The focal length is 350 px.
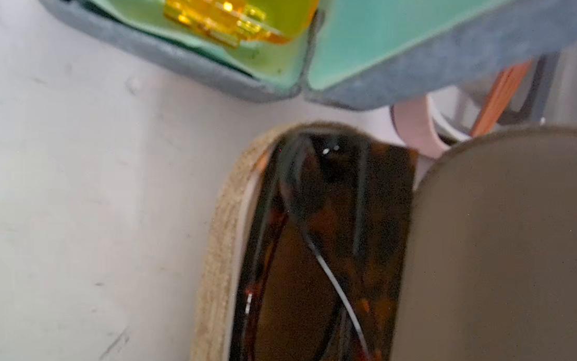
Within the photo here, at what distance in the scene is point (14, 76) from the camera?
0.216ft

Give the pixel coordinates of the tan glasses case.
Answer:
[212, 284]

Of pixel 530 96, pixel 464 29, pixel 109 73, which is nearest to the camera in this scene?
pixel 464 29

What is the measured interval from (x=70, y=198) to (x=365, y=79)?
2.64 inches

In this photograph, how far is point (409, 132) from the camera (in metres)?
0.136

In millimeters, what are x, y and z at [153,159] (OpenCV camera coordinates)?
(-34, -5, 85)

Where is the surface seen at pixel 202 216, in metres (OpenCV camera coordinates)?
(-0.024, 0.009, 0.093)

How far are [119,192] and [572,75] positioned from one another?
17.3 centimetres

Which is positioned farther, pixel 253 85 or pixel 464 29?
pixel 253 85

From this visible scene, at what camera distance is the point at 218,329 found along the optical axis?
0.246 ft

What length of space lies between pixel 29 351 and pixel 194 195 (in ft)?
0.173

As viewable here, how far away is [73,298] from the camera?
72 mm

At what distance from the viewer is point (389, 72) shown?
70mm

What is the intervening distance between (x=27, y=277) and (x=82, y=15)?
2.14 inches

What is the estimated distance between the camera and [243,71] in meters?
0.083

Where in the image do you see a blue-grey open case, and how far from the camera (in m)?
(418,2), 0.064 m

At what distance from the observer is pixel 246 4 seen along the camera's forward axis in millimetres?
79

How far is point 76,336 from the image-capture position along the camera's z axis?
7.3 cm

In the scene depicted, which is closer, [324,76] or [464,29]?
[464,29]
